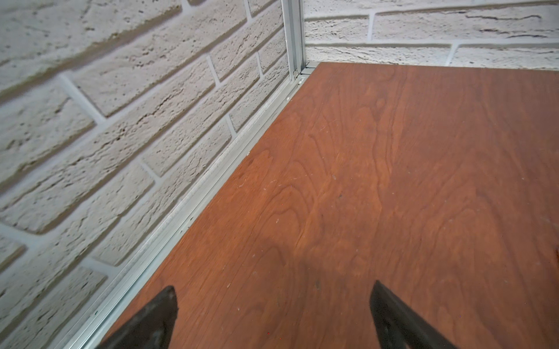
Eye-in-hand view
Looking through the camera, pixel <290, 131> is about 31.0 centimeters away.
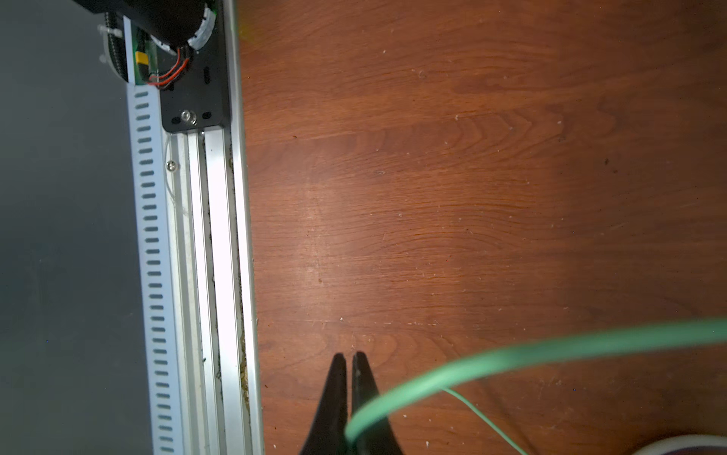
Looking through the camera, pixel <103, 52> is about 27.8 centimeters away.
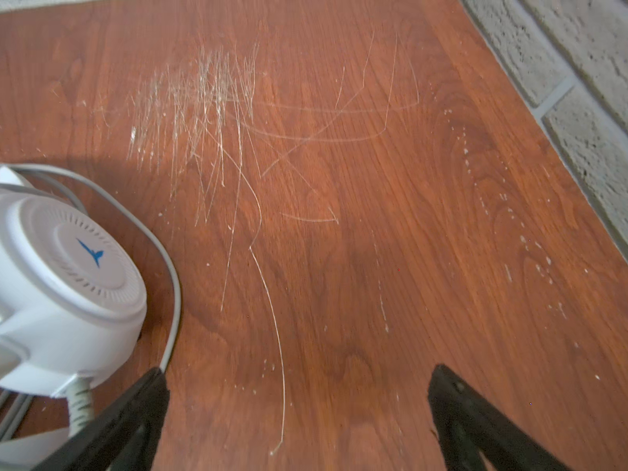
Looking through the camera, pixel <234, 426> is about 15.1 centimeters away.
